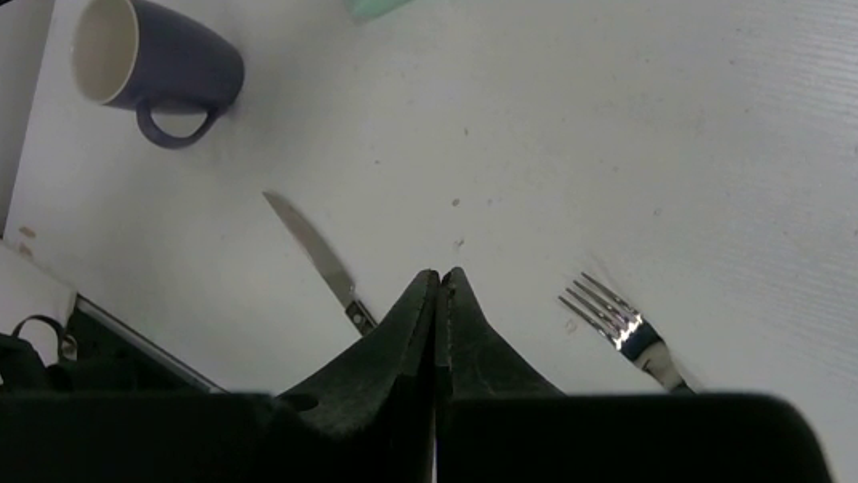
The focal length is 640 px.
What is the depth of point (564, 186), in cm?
37.9
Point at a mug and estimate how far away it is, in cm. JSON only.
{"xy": [146, 59], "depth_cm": 42.9}
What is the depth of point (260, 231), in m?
0.497
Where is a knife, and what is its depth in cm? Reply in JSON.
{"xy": [330, 267], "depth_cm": 45.9}
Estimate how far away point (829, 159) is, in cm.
31.2
